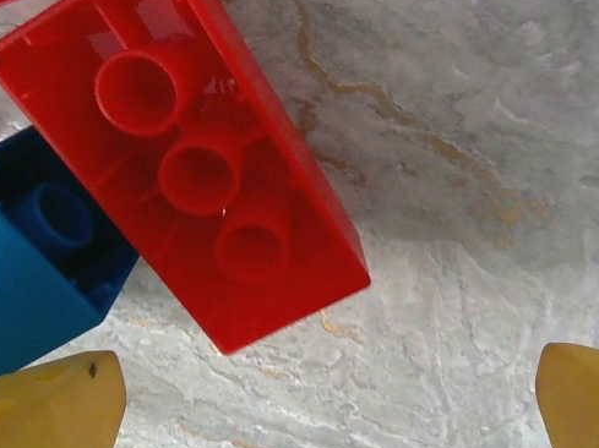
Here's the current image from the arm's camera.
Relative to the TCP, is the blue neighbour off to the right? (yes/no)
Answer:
no
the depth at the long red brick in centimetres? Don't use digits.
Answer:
eight centimetres
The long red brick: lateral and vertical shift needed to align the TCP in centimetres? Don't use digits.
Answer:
left by two centimetres; up by five centimetres
